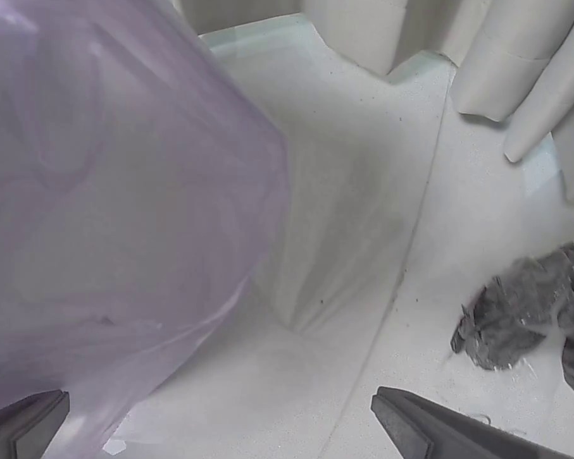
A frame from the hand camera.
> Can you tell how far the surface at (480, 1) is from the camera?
approx. 27.2 cm
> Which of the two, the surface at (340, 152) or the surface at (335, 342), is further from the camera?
the surface at (340, 152)
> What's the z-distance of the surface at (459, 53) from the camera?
approx. 33.4 cm
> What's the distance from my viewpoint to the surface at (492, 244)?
approx. 28.6 cm
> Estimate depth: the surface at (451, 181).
approx. 30.9 cm
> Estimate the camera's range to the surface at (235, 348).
approx. 24.5 cm
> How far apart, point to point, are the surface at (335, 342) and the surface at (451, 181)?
approx. 18.8 cm
